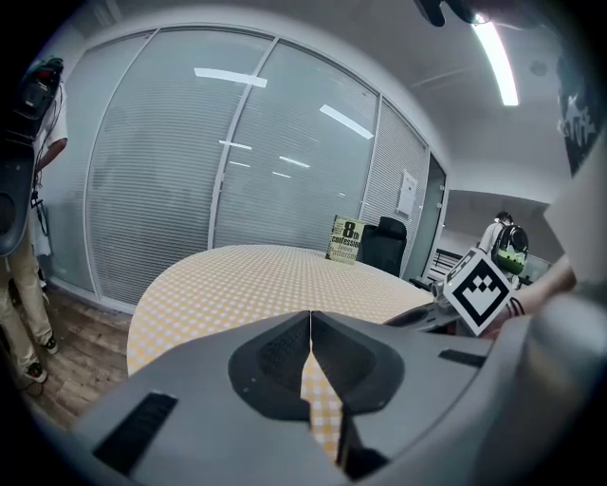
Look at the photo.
[request] What is the depth value of the surface at 365,191? In centimetres, please.
[reply] 114.7 centimeters
[request] The surface at 397,288 or the surface at 399,255: which one is farther away from the camera?
[reply] The surface at 399,255
[request] Distance from camera to the surface at 386,204: does it exceed 65 centimeters? (Y/N)
[reply] Y
[request] between the surface at 426,267 and the surface at 359,216 which is further from camera
[reply] The surface at 426,267
[request] What's the distance to the surface at 345,299 from the camera position? In centimetres, please.
[reply] 39.7 centimeters
[request] The surface at 359,216 from the surface at 399,255, distance? In centimetres, please.
[reply] 56.4 centimeters
[request] If you stretched a string from the surface at 365,191 straight to the surface at 426,267, how long would it be? In centimetres, please.
[reply] 218.6 centimeters
[request] what is distance between the surface at 386,204 and the surface at 345,299
In centimetres, please.
[reply] 126.6 centimeters
